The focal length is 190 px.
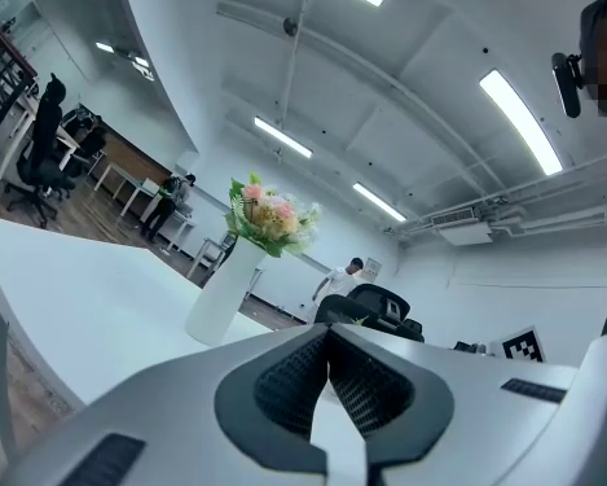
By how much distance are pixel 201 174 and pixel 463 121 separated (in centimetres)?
519.1

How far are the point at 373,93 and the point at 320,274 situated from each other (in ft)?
12.29

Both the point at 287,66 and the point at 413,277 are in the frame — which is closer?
the point at 287,66

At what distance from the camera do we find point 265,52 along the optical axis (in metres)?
2.34

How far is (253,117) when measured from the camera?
3.83 m

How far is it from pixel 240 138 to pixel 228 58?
1926mm

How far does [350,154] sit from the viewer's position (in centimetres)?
367.4

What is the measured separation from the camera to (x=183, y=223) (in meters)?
3.88

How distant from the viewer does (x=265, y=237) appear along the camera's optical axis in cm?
41.3

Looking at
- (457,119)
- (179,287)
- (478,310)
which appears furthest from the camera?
(478,310)

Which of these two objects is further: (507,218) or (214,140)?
(214,140)

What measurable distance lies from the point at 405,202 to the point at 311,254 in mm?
2447

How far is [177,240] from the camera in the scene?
4091mm

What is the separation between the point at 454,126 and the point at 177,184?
4.71 meters

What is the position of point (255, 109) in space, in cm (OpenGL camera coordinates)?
(-102.2, 265.6, -340.2)

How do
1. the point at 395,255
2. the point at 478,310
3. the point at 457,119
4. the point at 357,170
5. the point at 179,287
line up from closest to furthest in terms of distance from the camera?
the point at 179,287 < the point at 457,119 < the point at 478,310 < the point at 357,170 < the point at 395,255

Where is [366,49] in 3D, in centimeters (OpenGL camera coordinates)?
(73.7, 242.3, -170.4)

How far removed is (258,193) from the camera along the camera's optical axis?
0.40m

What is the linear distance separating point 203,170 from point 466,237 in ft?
19.09

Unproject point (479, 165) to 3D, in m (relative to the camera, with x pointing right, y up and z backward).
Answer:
(2.559, 1.112, -2.055)

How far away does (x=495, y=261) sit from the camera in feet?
8.13

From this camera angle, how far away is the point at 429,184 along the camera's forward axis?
314.0 centimetres
